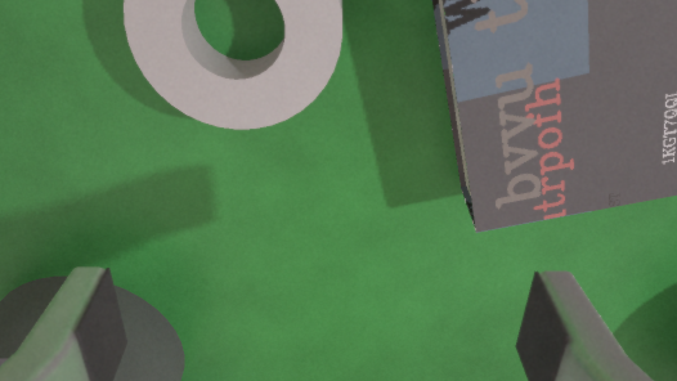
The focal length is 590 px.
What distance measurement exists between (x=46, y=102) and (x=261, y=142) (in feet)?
0.26

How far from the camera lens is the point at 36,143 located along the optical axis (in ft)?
0.72

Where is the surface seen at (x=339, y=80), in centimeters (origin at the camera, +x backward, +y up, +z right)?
(-20.8, 3.9, 0.0)

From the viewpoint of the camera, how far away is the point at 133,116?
215mm

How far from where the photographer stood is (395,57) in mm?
204

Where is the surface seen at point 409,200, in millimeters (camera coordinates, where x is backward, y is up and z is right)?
(-233, -4, 28)

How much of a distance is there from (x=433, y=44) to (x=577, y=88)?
4.9 centimetres

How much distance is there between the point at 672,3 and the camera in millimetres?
165

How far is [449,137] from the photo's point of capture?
219 millimetres

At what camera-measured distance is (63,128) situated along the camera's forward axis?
0.22 meters

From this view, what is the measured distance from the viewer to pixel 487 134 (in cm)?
18.5

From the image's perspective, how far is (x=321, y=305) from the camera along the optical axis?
0.859 feet

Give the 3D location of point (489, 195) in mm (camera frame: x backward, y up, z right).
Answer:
(-197, -2, 50)

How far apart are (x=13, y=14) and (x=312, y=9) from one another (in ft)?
0.34

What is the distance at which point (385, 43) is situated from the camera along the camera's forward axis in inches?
7.91
